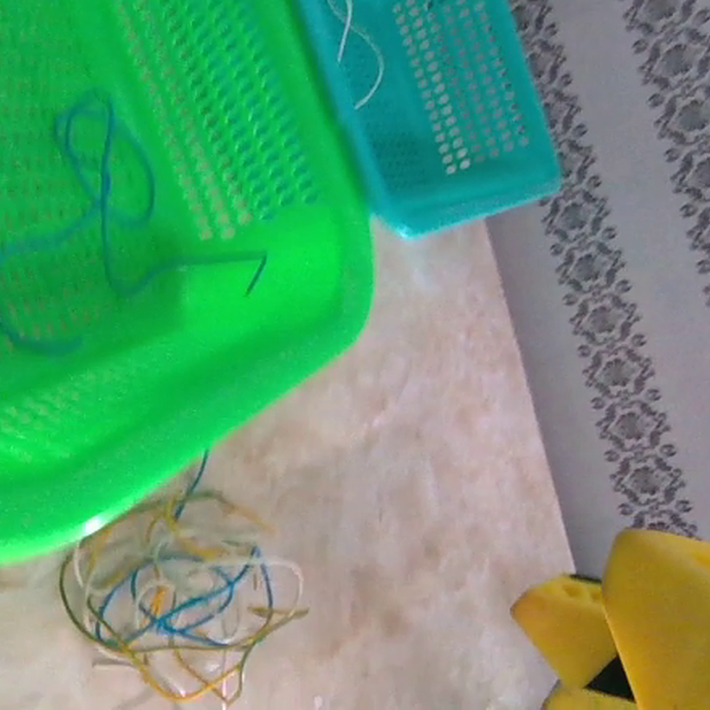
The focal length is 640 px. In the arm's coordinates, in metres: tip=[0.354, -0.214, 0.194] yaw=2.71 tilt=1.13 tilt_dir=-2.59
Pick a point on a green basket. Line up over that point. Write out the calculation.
Green basket: at (13, 347)
Going straight down, the gripper lands at: (5, 568)
Gap right in the image ≈ 0.032 m
Gap up in the image ≈ 0.085 m
Image right, in the arm's axes = (cos(yaw), sin(yaw)) = (cos(2.71), sin(2.71)) = (-0.908, 0.418)
Image up, in the arm's axes = (-sin(yaw), cos(yaw)) = (-0.418, -0.908)
Move = gap right * image right + gap up * image up = 0.032 * (-0.908, 0.418) + 0.085 * (-0.418, -0.908) = (-0.065, -0.064) m
Goal = tip + move = (0.354, -0.214) + (-0.065, -0.064) = (0.289, -0.278) m
Length of the move = sqrt((-0.065)^2 + (-0.064)^2) = 0.091 m
Lined up before the move (within 0.02 m)? 0.091 >= 0.02, so no
